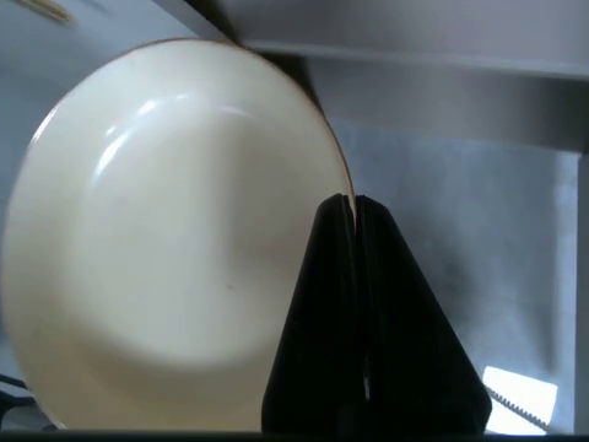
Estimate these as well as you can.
farther from camera: the spot at (394, 186) than the spot at (199, 30)?
yes
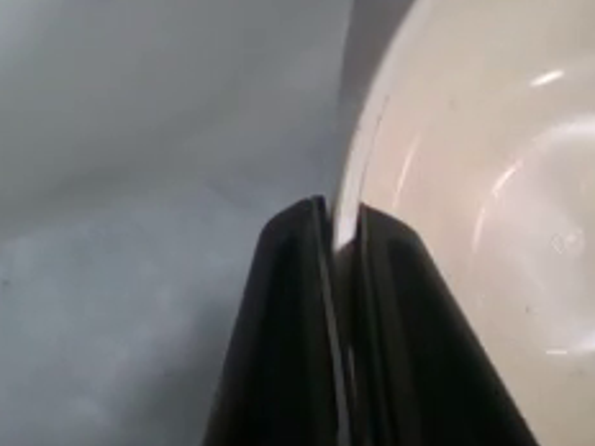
farther from camera: the spot at (503, 101) than the spot at (178, 378)?
no
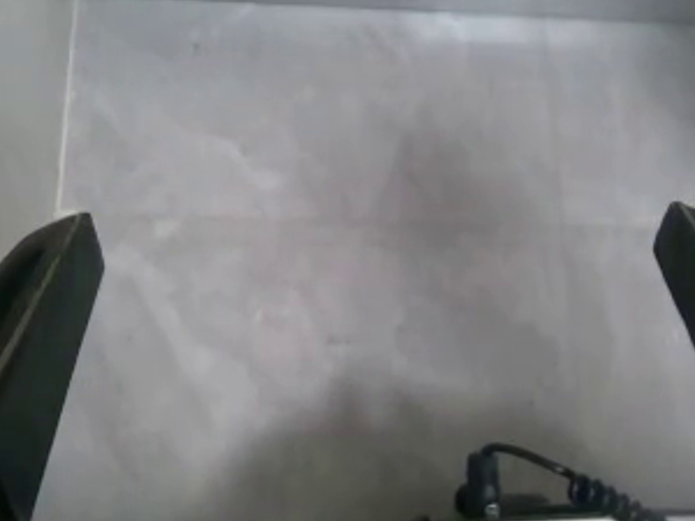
farther from camera: the spot at (82, 512) than the spot at (179, 116)?
no
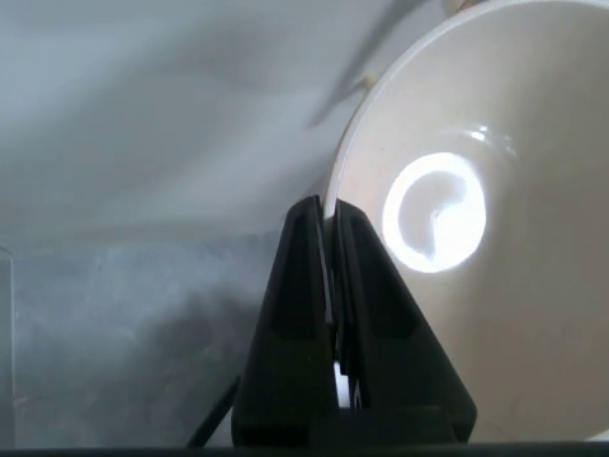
farther from camera: the spot at (256, 278) than the spot at (29, 269)?
yes
